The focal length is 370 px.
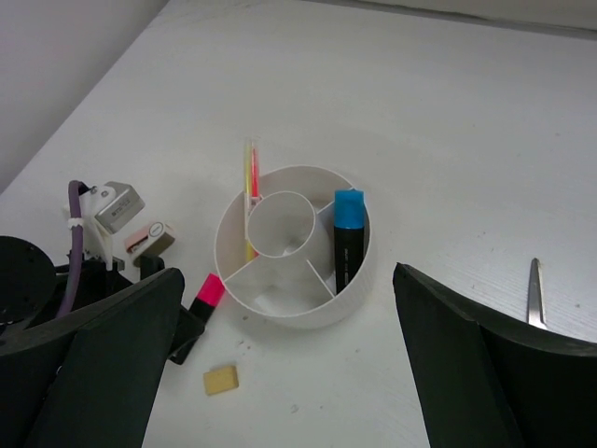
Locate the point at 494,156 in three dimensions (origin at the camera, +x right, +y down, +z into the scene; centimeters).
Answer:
(21.7, -7.8, 40.9)

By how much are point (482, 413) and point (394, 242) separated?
33.0cm

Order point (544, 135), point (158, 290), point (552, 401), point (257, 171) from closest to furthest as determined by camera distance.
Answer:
point (552, 401) < point (158, 290) < point (257, 171) < point (544, 135)

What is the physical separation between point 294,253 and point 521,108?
33.1 cm

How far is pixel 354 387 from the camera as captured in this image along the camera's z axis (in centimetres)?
35.1

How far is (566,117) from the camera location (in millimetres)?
404

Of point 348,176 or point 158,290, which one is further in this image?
point 348,176

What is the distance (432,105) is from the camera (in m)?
0.459

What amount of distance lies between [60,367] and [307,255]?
0.243 metres

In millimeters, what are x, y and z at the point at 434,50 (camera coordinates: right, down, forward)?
(181, -237, 493)

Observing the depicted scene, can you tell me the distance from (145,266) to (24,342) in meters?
0.259

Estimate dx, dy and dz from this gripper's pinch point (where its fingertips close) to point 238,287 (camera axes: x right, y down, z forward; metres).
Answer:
(-0.052, 0.038, 0.194)

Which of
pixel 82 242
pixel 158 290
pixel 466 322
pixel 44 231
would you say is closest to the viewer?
pixel 466 322

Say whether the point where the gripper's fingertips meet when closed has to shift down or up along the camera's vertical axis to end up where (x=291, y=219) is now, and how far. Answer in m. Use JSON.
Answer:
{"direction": "up", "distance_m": 0.025}

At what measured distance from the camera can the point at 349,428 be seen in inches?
13.28

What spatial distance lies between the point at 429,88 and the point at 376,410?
0.384 metres

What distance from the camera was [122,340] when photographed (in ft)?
0.327

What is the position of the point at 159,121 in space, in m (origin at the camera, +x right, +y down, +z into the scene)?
(-0.225, -0.168, 0.588)

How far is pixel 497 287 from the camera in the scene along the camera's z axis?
0.353 metres

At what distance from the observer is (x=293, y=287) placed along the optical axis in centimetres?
36.6

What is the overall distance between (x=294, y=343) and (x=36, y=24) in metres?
0.663

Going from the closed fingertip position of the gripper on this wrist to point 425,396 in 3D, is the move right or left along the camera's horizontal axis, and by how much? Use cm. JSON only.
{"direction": "right", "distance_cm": 4.4}

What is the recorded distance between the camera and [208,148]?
53.3 centimetres

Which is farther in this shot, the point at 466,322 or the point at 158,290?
the point at 158,290

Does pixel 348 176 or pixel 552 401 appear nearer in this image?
pixel 552 401

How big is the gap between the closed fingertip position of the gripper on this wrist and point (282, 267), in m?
0.170

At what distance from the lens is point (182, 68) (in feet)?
2.060
